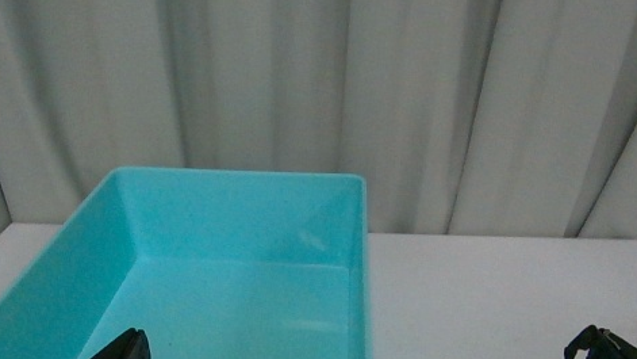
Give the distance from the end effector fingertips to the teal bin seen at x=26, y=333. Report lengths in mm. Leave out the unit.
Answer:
341
